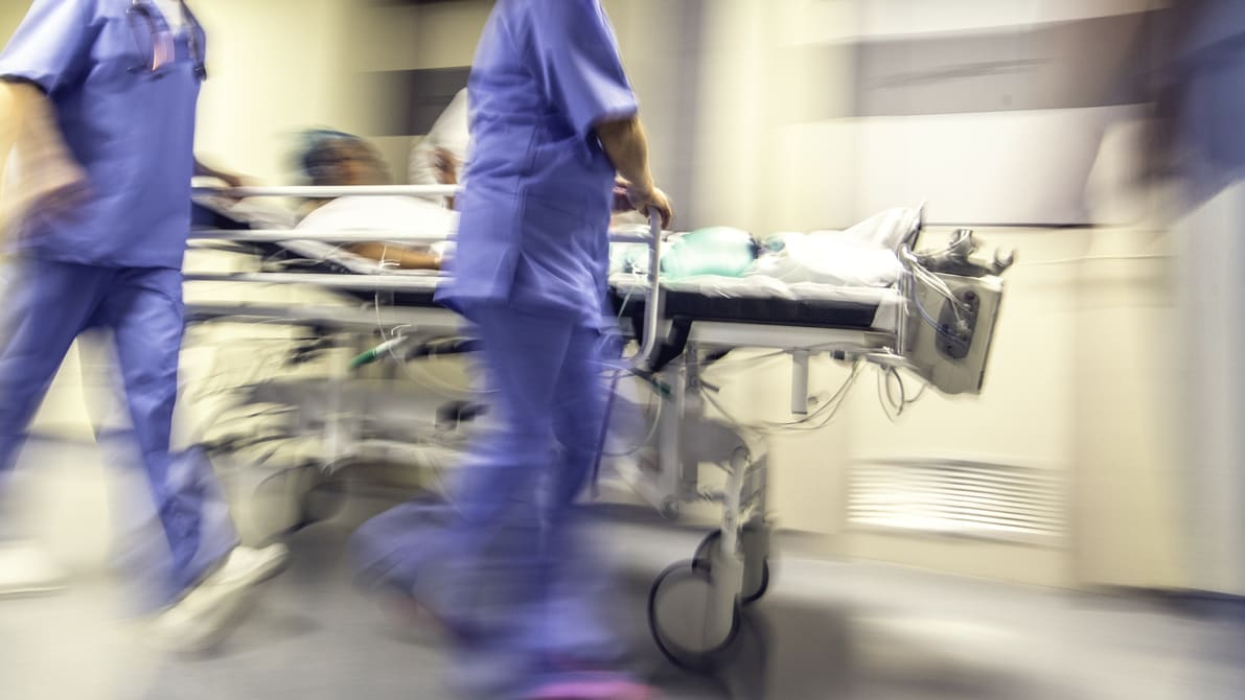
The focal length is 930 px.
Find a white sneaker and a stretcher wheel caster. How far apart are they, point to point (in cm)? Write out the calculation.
White sneaker: pixel (216, 601), depth: about 168.7 cm
Stretcher wheel caster: pixel (689, 619), depth: about 166.9 cm
Gap across the image: about 85.6 cm
Depth gap = 168.7 - 166.9 = 1.8 cm
Total distance = sqrt(gap across the image^2 + depth gap^2) = sqrt(85.6^2 + 1.8^2) = 85.6 cm
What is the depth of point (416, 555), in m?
1.485
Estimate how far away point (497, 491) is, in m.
1.346
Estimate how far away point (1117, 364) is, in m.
2.326
